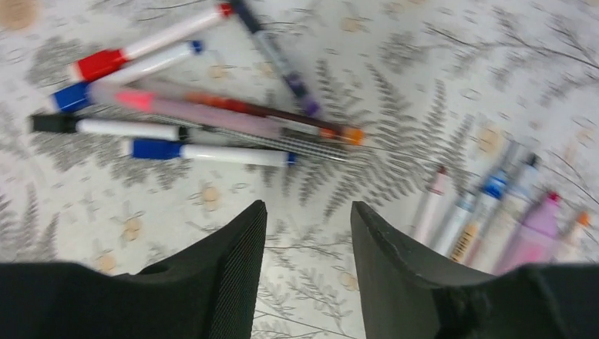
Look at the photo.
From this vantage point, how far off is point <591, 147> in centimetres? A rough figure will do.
19 cm.
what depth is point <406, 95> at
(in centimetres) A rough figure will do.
20 cm.
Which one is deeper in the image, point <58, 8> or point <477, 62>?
Point <58, 8>.
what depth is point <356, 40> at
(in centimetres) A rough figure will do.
20 cm.
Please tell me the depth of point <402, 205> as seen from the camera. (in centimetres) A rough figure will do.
21 cm.
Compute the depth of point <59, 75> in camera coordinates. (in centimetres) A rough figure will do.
23 cm.
